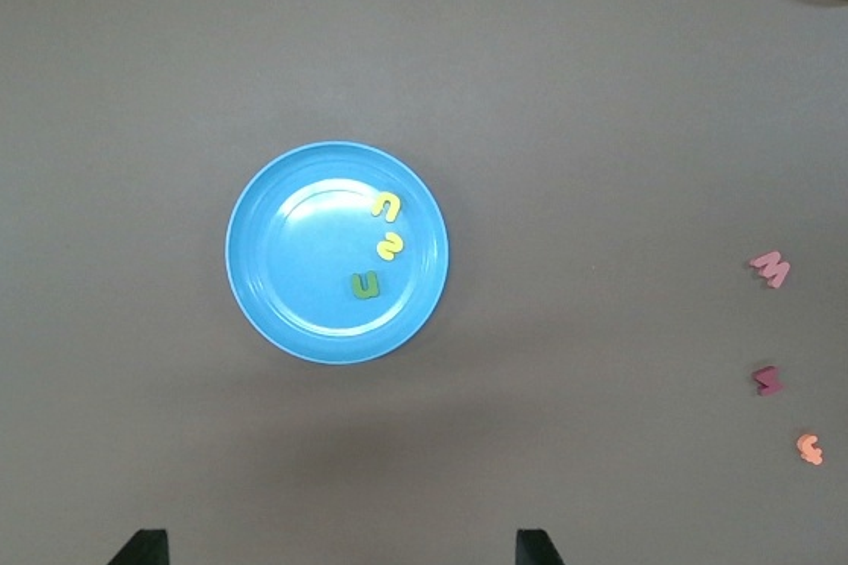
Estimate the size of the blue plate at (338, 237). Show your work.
True size ≈ 19.7 cm
Edge pixels: (337, 142), (337, 363)
Size in pixels = 363 − 142 = 221 px
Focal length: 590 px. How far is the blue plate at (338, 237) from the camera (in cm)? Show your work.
Distance from the camera = focal length × true size / size in pixels = 590 × 19.7 / 221 = 52.6 cm
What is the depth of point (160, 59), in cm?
51.9
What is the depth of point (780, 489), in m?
0.590
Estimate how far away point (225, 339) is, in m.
0.558
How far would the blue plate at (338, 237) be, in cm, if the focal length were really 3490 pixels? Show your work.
Distance from the camera = focal length × true size / size in pixels = 3490 × 19.7 / 221 = 311.1 cm
